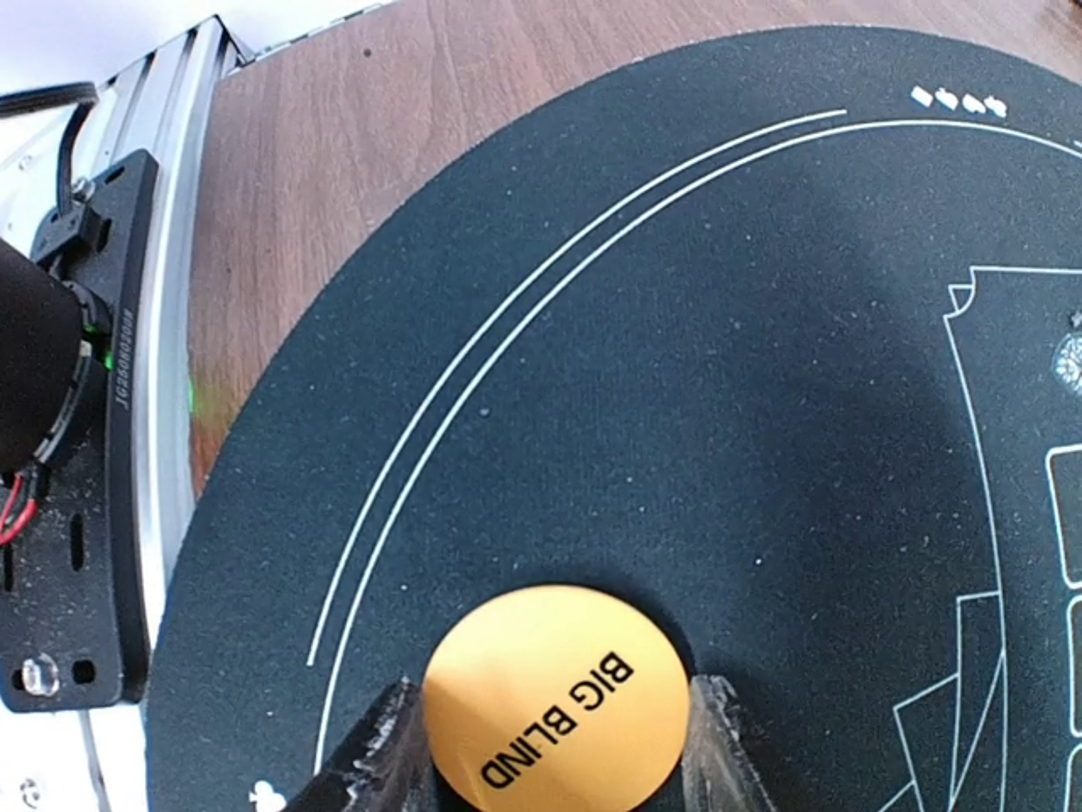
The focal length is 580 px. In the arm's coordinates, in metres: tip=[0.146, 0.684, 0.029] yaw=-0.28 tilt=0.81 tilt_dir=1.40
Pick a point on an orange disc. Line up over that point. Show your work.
Orange disc: at (555, 702)
Spot straight below the gripper: (557, 710)
Error right in the image: about -0.001 m
Error up in the image: about 0.002 m
Image right, in the arm's axes = (cos(yaw), sin(yaw)) = (cos(-0.28), sin(-0.28)) = (0.961, -0.276)
Image up, in the arm's axes = (-sin(yaw), cos(yaw)) = (0.276, 0.961)
Move = error right * image right + error up * image up = -0.001 * (0.961, -0.276) + 0.002 * (0.276, 0.961) = (0.000, 0.002) m
Target = tip + move = (0.146, 0.684) + (0.000, 0.002) = (0.146, 0.686) m
Length of the move = sqrt(0.000^2 + 0.002^2) = 0.002 m
Lined up before moving (within 0.02 m)? 0.002 < 0.02, so yes
